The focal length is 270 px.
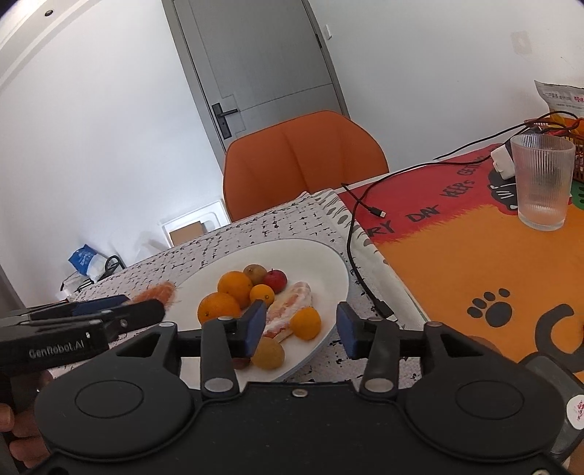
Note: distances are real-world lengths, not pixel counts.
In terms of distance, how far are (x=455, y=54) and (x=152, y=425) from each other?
0.89 m

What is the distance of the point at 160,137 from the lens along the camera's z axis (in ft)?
4.87

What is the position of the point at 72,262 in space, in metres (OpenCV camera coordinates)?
(-1.635, 0.150, 1.449)

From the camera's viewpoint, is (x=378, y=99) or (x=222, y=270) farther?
(x=378, y=99)

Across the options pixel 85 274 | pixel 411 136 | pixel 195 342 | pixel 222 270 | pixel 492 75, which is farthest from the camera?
pixel 85 274

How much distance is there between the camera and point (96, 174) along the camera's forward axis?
1.48 m

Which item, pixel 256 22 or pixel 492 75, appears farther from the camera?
pixel 256 22

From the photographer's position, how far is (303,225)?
16.50 inches

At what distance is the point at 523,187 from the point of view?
23.6 cm

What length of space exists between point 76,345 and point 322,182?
75.9 centimetres

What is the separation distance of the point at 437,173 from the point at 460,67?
42.4 centimetres

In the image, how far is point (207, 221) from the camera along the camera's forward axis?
1.74 meters

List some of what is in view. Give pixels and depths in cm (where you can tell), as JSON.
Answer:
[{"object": "ribbed glass", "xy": [542, 182]}, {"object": "small orange fruit", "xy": [306, 322], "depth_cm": 20.5}, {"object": "black cable", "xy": [349, 244]}, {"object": "small yellow-brown fruit", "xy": [268, 352], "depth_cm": 18.8}, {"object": "orange mat", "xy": [456, 263], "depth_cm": 24.5}]

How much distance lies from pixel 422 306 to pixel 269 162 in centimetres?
64.6

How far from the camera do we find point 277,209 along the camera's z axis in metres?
0.52

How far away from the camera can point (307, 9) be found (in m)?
1.28

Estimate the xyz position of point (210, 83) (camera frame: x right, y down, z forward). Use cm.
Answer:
(-55.0, -96.4, 140.7)

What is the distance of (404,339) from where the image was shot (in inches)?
3.33
